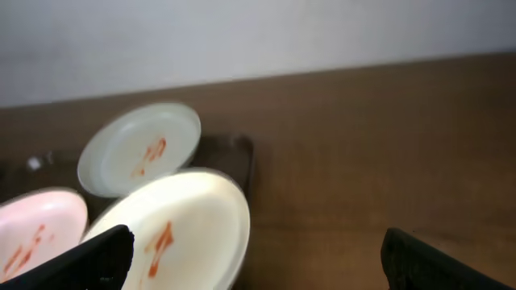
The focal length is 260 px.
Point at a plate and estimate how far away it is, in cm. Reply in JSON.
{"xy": [137, 151], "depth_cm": 40.5}
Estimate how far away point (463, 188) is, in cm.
27.1
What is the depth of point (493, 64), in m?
0.47
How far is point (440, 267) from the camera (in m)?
0.07
